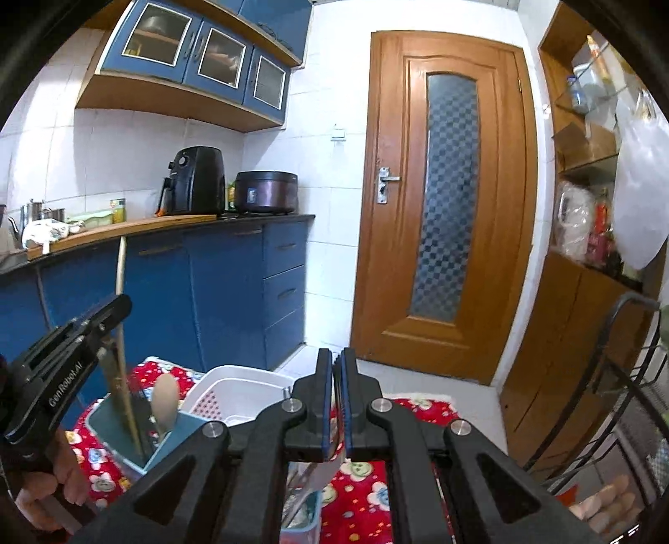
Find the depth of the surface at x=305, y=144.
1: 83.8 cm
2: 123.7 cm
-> 2
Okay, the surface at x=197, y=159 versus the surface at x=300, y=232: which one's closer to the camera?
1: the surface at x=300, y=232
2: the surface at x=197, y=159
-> 2
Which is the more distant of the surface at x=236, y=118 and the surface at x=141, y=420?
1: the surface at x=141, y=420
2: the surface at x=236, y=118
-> 2
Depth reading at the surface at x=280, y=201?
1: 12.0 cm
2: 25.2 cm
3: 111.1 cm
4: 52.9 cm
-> 3
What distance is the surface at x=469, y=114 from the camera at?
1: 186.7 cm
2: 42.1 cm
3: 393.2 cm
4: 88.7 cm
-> 4
